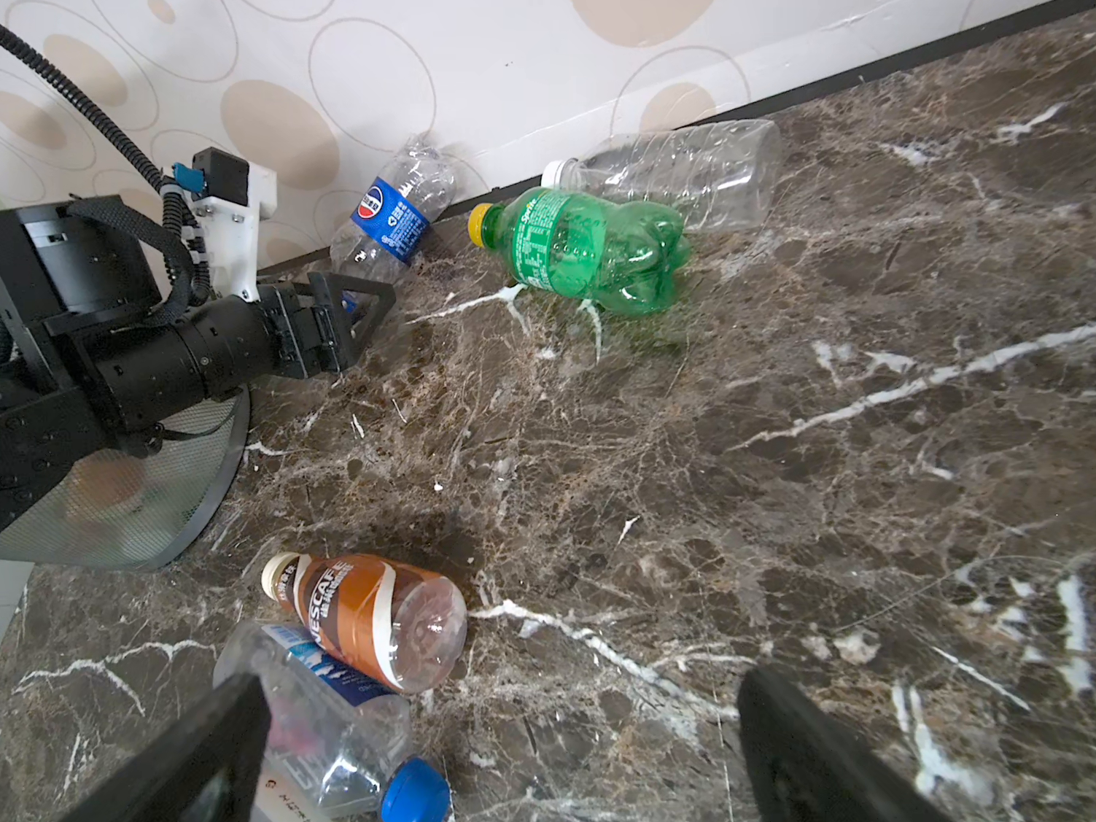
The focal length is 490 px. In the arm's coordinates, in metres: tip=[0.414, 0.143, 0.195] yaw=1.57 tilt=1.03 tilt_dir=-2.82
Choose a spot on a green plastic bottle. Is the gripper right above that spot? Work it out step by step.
Green plastic bottle: pixel (583, 246)
Going straight down, the gripper lands at: (672, 691)
Gap right in the picture ~ -0.004 m
Gap up in the picture ~ 0.220 m
Picture right, in the arm's axes = (cos(yaw), sin(yaw)) = (cos(1.57), sin(1.57)) = (0.001, 1.000)
Picture up, in the arm's axes = (-sin(yaw), cos(yaw)) = (-1.000, 0.001)
Move = gap right * picture right + gap up * picture up = -0.004 * (0.001, 1.000) + 0.220 * (-1.000, 0.001) = (-0.220, -0.004) m
Goal = tip + move = (0.414, 0.143) + (-0.220, -0.004) = (0.194, 0.139) m
Length of the move = sqrt((-0.220)**2 + (-0.004)**2) = 0.220 m
Lined up (within 0.02 m)? 0.220 >= 0.02, so no
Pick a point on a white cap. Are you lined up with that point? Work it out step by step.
White cap: pixel (558, 164)
Going straight down, the gripper lands at: (672, 691)
Gap right in the picture ~ -0.020 m
Gap up in the picture ~ 0.322 m
Picture right, in the arm's axes = (cos(yaw), sin(yaw)) = (cos(1.57), sin(1.57)) = (0.001, 1.000)
Picture up, in the arm's axes = (-sin(yaw), cos(yaw)) = (-1.000, 0.001)
Move = gap right * picture right + gap up * picture up = -0.020 * (0.001, 1.000) + 0.322 * (-1.000, 0.001) = (-0.322, -0.020) m
Goal = tip + move = (0.414, 0.143) + (-0.322, -0.020) = (0.092, 0.123) m
Length of the move = sqrt((-0.322)**2 + (-0.020)**2) = 0.323 m
Lined up (within 0.02 m)? 0.323 >= 0.02, so no
